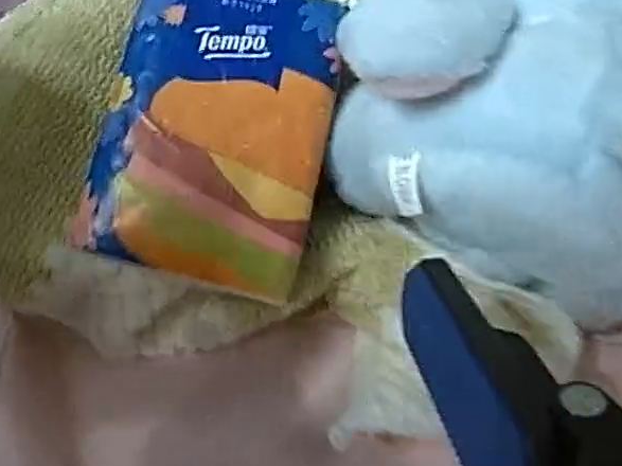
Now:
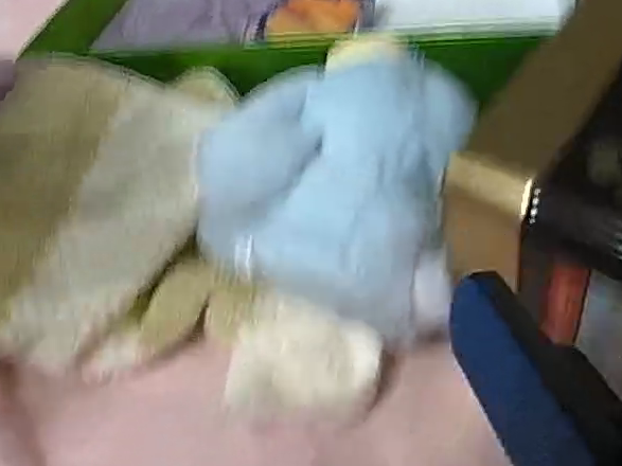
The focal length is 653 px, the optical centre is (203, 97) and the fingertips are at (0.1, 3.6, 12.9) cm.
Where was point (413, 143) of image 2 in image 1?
out of view
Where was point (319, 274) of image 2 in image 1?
[530, 201]
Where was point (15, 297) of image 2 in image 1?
[56, 237]
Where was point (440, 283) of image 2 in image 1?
out of view
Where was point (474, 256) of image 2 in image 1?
out of view
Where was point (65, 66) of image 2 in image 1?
out of view
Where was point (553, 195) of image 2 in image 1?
out of view
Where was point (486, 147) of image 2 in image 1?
out of view
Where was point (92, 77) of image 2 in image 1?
out of view
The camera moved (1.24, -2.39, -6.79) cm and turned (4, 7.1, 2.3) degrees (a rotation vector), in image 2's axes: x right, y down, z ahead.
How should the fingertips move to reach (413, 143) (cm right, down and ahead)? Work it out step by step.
Same point in image 1: out of view, so can't triangulate
Depth ≈ 19.0 cm
Right of the camera ≈ 6.4 cm
Down from the camera ≈ 1.4 cm
Offset = (right, down, depth) − fingertips = (6.4, 1.4, 19.0) − (0.1, 3.6, 12.9) = (6.3, -2.2, 6.1) cm
Between the fingers? no
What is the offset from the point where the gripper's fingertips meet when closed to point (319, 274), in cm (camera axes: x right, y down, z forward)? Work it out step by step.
Same point in image 1: (530, 201)
Lens distortion: too large to triangulate
Depth ≈ 17.6 cm
Right of the camera ≈ 3.3 cm
Down from the camera ≈ 5.0 cm
Offset = (right, down, depth) − fingertips = (3.3, 5.0, 17.6) − (0.1, 3.6, 12.9) = (3.2, 1.4, 4.7) cm
Between the fingers? no
